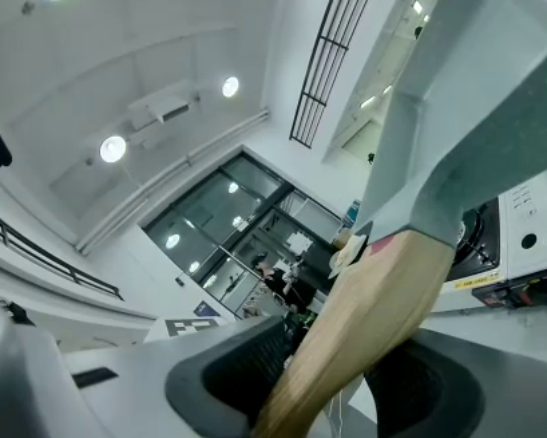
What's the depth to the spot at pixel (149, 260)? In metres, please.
~4.364 m
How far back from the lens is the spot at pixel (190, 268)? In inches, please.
~185.6 in
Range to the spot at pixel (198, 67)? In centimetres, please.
~446.9 cm
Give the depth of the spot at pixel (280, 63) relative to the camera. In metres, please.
~5.061 m
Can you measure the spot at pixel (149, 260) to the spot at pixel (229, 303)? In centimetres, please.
~200.9 cm
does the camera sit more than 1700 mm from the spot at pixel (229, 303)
Yes
